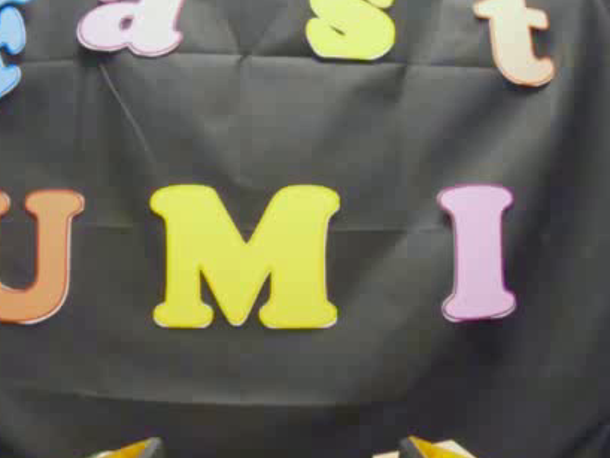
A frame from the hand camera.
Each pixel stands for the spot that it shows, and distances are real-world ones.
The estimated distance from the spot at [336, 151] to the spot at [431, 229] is 26.2 cm.
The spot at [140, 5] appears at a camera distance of 94.8 cm.
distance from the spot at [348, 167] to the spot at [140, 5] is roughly 64.6 cm
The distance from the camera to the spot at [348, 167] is 95.5 cm.
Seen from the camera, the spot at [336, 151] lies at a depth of 95.8 cm.
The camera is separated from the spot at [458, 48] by 99.8 cm.
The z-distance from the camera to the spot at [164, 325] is 89.1 cm.
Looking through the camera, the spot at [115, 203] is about 90.8 cm away.
